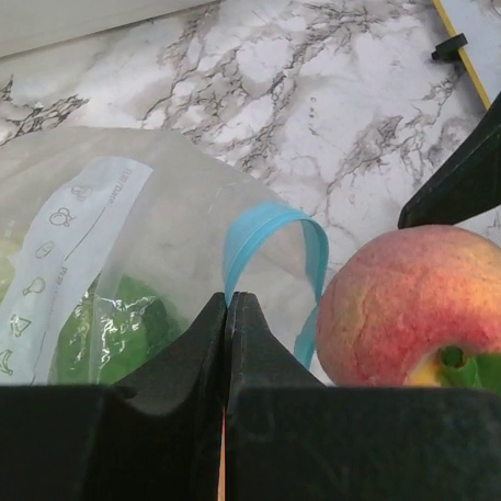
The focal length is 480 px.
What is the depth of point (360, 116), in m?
0.471
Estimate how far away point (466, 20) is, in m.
0.514
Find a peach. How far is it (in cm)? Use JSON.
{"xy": [429, 292], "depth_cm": 13.5}
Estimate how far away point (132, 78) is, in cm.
40.0
